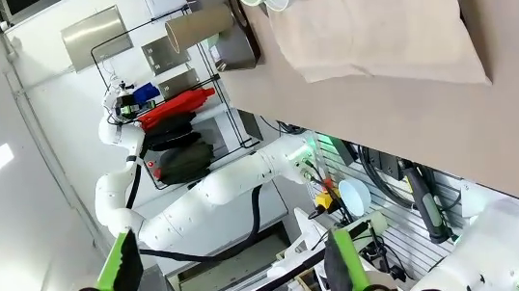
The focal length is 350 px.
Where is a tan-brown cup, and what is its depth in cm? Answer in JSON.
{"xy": [187, 30], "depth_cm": 79.6}
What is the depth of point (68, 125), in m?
4.256
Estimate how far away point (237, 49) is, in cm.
94.2
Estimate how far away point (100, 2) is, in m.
4.014
